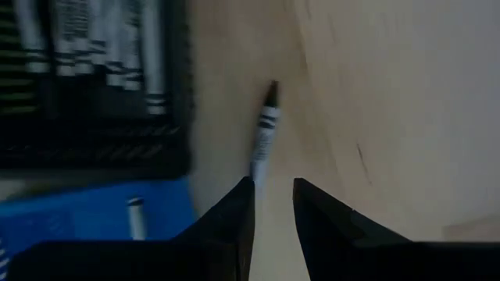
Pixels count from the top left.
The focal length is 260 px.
Report the distance the grey crayon @ (264, 131) lies ahead of the fingertips along the gripper's heading. (in inches)
1.3
To point the jaws dead-on at the grey crayon @ (264, 131), how much should they move horizontally and vertically in the gripper's own frame? (in inches)
0.1 to the left, 0.5 up
